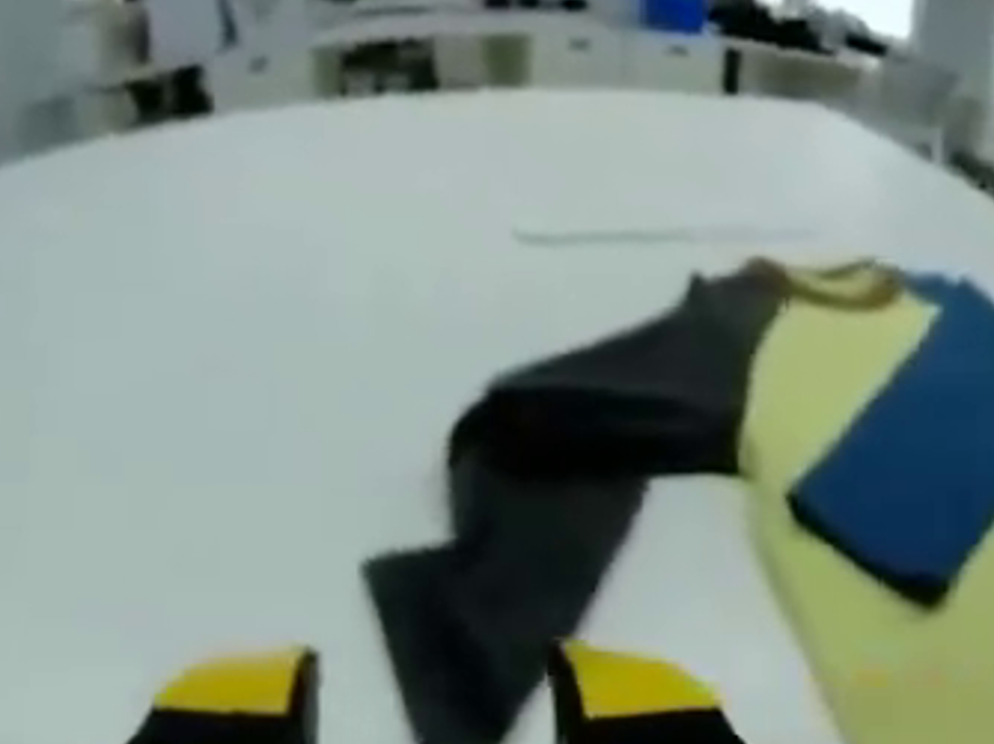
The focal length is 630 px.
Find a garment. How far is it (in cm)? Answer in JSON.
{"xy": [674, 1], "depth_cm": 213.6}
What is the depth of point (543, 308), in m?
0.385
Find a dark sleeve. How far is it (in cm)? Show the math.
Location: (555, 459)
Edge pixels: (474, 408), (623, 535)
Apparent size = √((623 − 474)² + (535 − 408)²) = 196 px
True size ≈ 8.1 cm
Depth = focal length × true size / apparent size = 630 × 8.1 / 196 = 26.0 cm
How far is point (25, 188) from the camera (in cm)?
76.9
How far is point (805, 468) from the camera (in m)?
0.252
